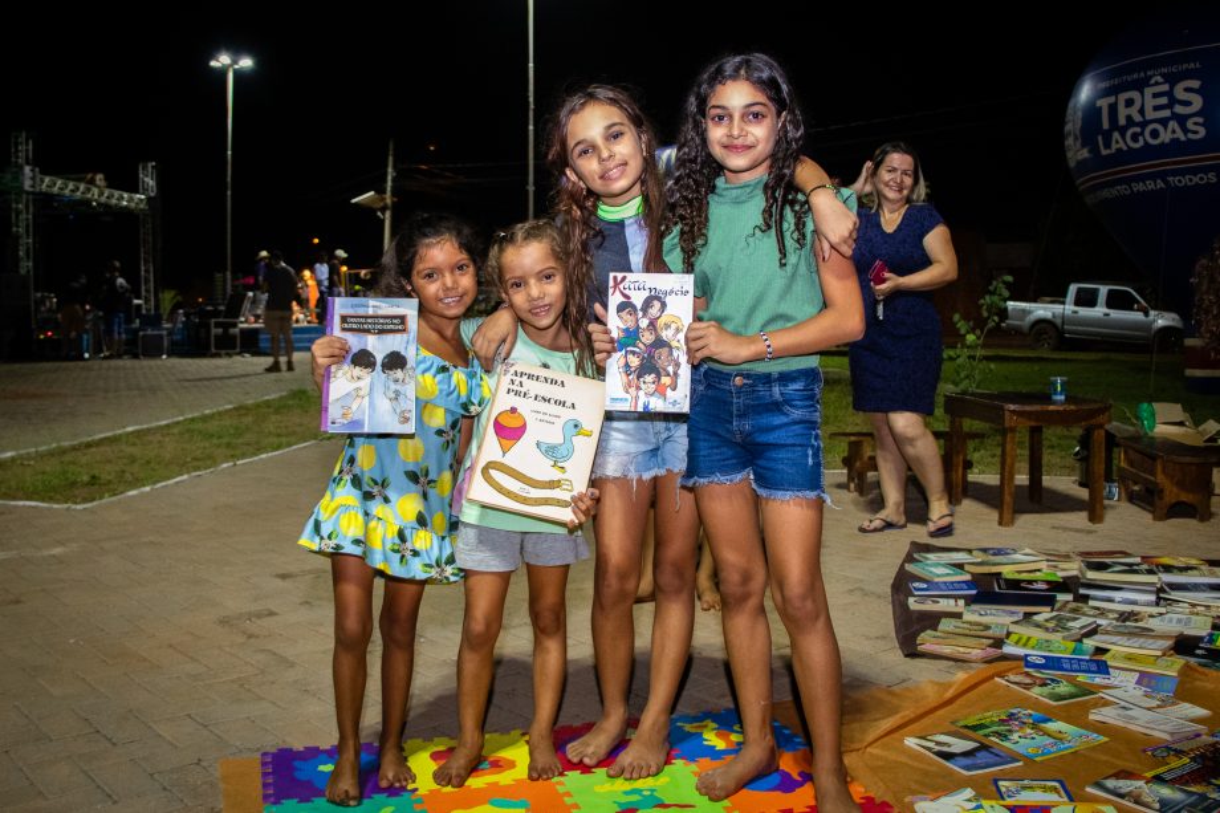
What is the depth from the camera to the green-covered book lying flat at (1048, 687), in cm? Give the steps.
Edges: (1003, 675), (1086, 698)
True size across the view ≈ 31.7 cm
Size in the image = √((1086 - 1003)² + (698 - 675)²) = 86 px
Focal length ≈ 1140 px
Depth = focal length × true size / size in the image = 1140 × 31.7 / 86 = 420.2 cm
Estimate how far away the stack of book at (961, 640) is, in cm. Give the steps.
Edges: (917, 635), (1003, 645)
True size across the view ≈ 35.4 cm
Size in the image = √((1003 - 917)² + (645 - 635)²) = 87 px
Depth = focal length × true size / size in the image = 1140 × 35.4 / 87 = 463.9 cm
